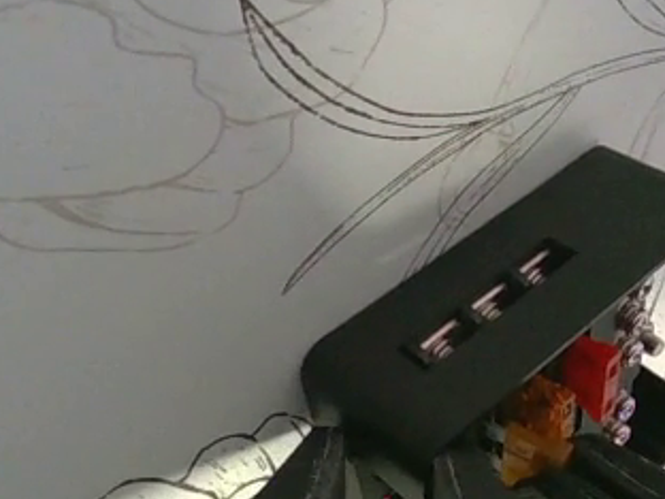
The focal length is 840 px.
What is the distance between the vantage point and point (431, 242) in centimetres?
15.6

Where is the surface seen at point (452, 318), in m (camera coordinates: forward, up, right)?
(0.147, -0.012, 0.022)

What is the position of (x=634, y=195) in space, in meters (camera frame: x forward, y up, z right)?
(0.163, 0.011, 0.060)

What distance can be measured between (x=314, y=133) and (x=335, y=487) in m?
0.052

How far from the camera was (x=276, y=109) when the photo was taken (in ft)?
0.393

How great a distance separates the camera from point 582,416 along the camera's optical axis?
0.162 m

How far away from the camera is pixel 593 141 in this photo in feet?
0.585

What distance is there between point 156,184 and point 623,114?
0.112 m

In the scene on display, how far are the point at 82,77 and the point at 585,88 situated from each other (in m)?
0.104

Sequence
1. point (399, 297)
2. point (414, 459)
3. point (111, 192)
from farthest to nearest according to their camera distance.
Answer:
point (399, 297), point (414, 459), point (111, 192)

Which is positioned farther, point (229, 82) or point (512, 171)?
point (512, 171)

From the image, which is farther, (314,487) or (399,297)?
(399,297)

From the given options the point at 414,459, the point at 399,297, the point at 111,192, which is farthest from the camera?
the point at 399,297

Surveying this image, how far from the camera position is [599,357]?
15.4 cm

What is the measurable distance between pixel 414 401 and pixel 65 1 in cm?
7.7

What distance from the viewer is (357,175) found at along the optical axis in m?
0.136

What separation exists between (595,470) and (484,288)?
0.038 m

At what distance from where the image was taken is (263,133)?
0.120m

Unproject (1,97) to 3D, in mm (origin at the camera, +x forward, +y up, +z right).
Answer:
(95, 16, -35)

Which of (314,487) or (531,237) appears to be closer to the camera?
(314,487)

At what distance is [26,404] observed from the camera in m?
0.114

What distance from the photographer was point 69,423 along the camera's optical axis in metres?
0.120

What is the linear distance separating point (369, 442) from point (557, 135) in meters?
0.074
